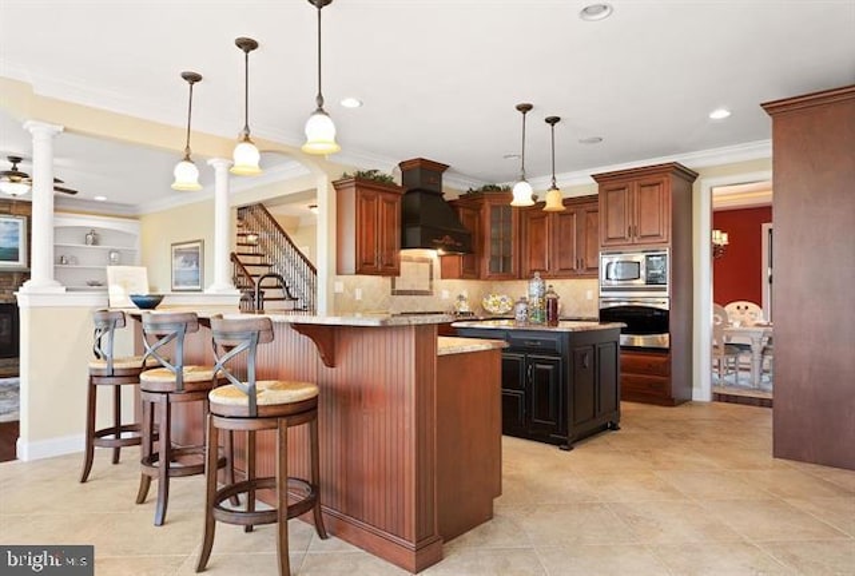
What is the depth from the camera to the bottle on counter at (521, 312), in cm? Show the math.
Edge pixels: (521, 296), (521, 324)
Real span across the line of sight ≈ 24.0 cm
Span in the image = 324 − 296 = 28 px
Focal length ≈ 530 px
Distance from the camera = focal length × real span / span in the image = 530 × 24.0 / 28 = 454.3 cm
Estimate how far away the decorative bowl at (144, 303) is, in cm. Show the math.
Edge pixels: (129, 298), (163, 298)
Real span across the line of sight ≈ 25.6 cm
Span in the image = 163 − 129 = 34 px
Distance from the camera = focal length × real span / span in the image = 530 × 25.6 / 34 = 399.1 cm
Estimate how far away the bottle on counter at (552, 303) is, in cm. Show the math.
Edge pixels: (551, 285), (552, 326)
Real span across the line of sight ≈ 34.7 cm
Span in the image = √((552 − 551)² + (326 − 285)²) = 41 px
Distance from the camera = focal length × real span / span in the image = 530 × 34.7 / 41 = 448.6 cm
